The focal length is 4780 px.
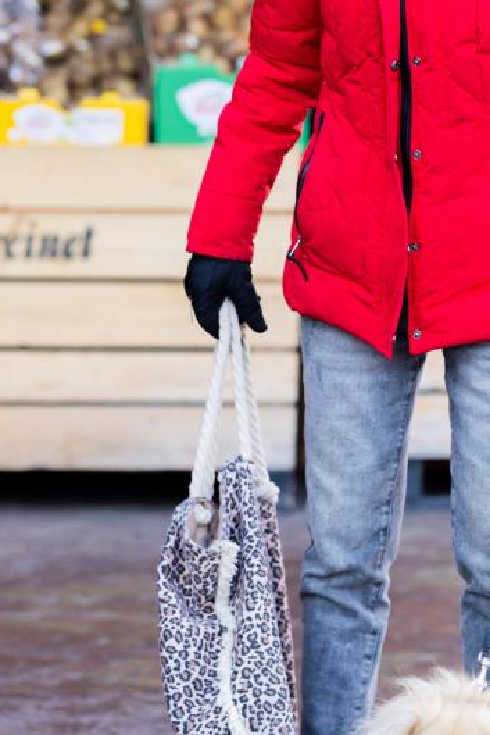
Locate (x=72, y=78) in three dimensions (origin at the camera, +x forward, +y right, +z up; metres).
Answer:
(16.48, -0.59, 0.99)

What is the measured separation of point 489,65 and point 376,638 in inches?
51.4

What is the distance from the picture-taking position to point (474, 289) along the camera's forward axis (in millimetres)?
8015

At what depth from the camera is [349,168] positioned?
8175mm

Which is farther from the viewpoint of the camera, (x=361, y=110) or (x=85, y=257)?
(x=85, y=257)

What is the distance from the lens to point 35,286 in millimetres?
15820

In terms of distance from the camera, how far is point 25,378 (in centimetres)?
1590

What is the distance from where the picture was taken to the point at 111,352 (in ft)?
52.2

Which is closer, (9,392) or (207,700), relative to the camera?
(207,700)

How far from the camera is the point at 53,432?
52.3 ft

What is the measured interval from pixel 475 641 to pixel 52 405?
782 centimetres

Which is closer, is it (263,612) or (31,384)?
(263,612)

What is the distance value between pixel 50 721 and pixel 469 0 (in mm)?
3805

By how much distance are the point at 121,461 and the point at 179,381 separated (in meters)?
0.33

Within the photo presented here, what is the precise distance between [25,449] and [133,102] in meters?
1.22

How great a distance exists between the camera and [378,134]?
8.10 metres

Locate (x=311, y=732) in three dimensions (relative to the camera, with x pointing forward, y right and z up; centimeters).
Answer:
(876, 12, -67)

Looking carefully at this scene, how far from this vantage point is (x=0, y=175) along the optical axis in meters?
15.7

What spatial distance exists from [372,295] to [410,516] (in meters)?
7.95

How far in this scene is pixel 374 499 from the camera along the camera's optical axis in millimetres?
8476

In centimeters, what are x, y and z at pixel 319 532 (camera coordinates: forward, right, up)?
(858, 13, -30)
